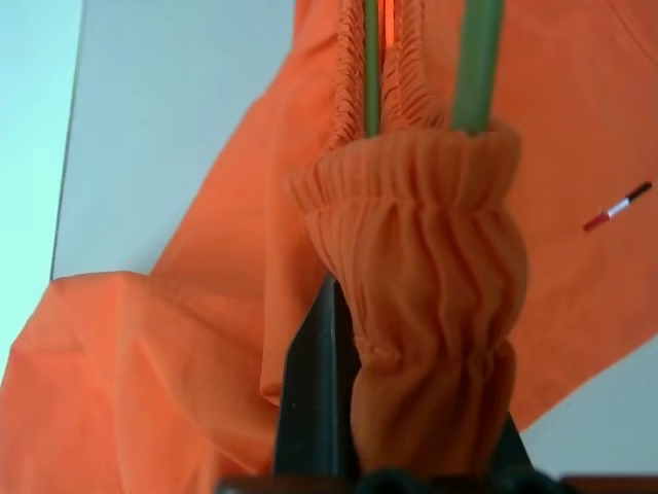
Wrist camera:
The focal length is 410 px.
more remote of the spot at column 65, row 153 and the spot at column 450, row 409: spot at column 65, row 153
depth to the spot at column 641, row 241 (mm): 174
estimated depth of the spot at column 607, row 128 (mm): 179
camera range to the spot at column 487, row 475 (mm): 63
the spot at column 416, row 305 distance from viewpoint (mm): 68
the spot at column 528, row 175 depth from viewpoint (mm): 182
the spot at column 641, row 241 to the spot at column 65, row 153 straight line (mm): 340
